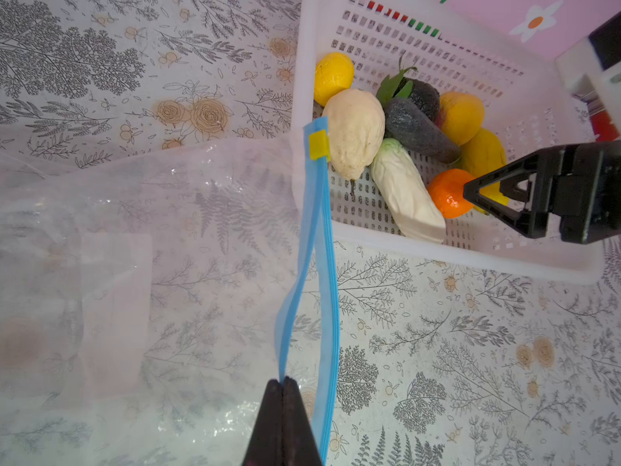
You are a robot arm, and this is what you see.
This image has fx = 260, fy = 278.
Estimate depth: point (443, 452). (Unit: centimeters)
30.5 cm
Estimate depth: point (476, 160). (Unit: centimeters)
37.8 cm
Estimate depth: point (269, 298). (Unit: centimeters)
27.1 cm
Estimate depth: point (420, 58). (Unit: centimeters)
35.0 cm
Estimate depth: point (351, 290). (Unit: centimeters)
30.9 cm
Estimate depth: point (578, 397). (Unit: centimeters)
40.5 cm
